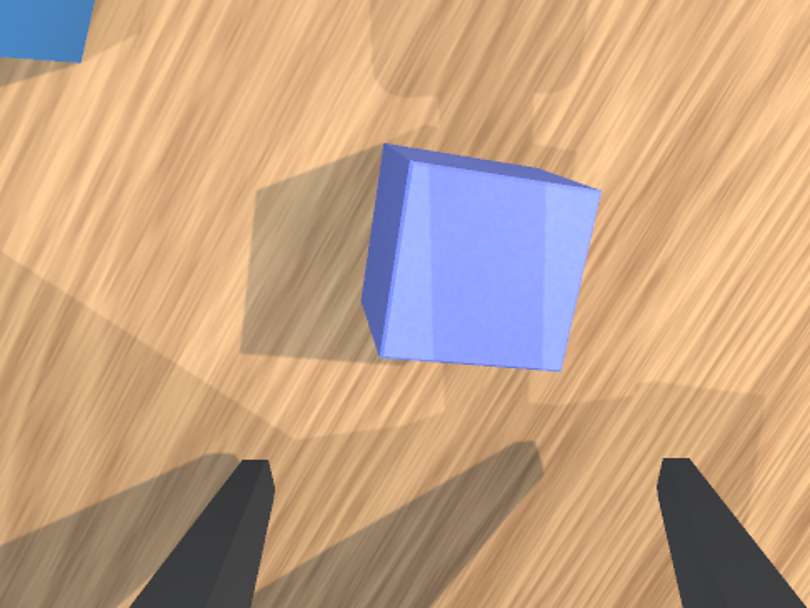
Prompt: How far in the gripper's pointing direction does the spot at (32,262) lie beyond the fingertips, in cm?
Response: 1.0 cm more.

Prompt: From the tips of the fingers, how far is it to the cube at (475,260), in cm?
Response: My estimate: 4.2 cm.

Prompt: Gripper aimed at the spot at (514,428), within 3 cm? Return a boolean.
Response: True

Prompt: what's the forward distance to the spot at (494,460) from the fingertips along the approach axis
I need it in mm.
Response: It's 13 mm.

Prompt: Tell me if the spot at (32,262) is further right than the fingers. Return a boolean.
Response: False

